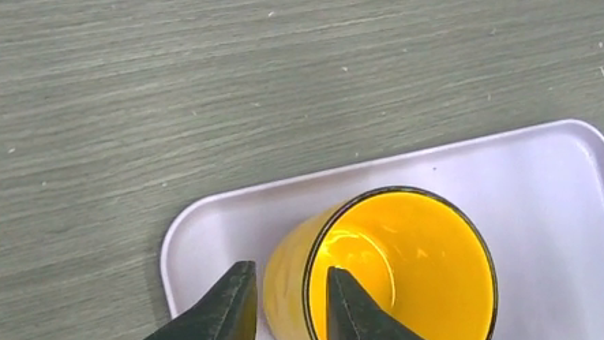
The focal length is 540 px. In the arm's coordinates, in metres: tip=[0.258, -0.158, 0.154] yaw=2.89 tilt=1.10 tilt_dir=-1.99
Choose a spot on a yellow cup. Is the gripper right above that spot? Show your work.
Yellow cup: at (406, 273)
Going straight down, the gripper lands at: (209, 296)
Error right in the image ≈ 0.100 m
Error up in the image ≈ 0.013 m
Image right, in the arm's axes = (cos(yaw), sin(yaw)) = (cos(2.89), sin(2.89)) = (-0.969, 0.249)
Image up, in the arm's axes = (-sin(yaw), cos(yaw)) = (-0.249, -0.969)
Move = error right · image right + error up · image up = 0.100 · (-0.969, 0.249) + 0.013 · (-0.249, -0.969) = (-0.100, 0.012) m
New position = tip + move = (0.258, -0.158) + (-0.100, 0.012) = (0.158, -0.146) m
Distance to move = √((-0.100)² + 0.012²) = 0.101 m
Lined up (within 0.02 m)? 0.101 ≥ 0.02, so no
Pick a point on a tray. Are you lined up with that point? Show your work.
Tray: at (569, 200)
Going straight down, the gripper lands at: (209, 296)
Error right in the image ≈ 0.237 m
Error up in the image ≈ 0.068 m
Image right, in the arm's axes = (cos(yaw), sin(yaw)) = (cos(2.89), sin(2.89)) = (-0.969, 0.249)
Image up, in the arm's axes = (-sin(yaw), cos(yaw)) = (-0.249, -0.969)
Move = error right · image right + error up · image up = 0.237 · (-0.969, 0.249) + 0.068 · (-0.249, -0.969) = (-0.247, -0.007) m
New position = tip + move = (0.258, -0.158) + (-0.247, -0.007) = (0.011, -0.165) m
Distance to move = √((-0.247)² + (-0.007)²) = 0.247 m
Lined up (within 0.02 m)? 0.247 ≥ 0.02, so no
